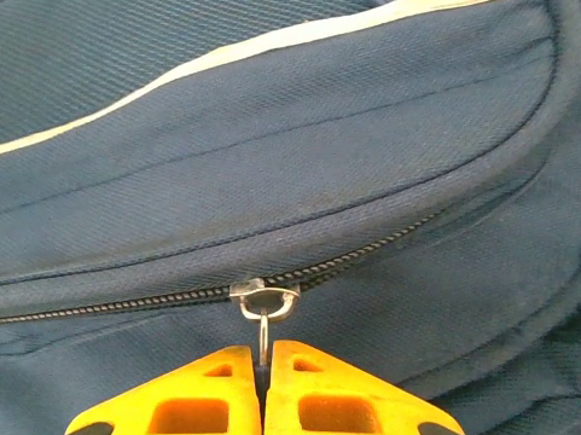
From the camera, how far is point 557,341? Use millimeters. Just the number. 115
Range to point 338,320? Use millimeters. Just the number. 110
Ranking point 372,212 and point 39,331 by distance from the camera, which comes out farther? point 39,331
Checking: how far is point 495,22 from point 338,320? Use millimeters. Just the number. 74
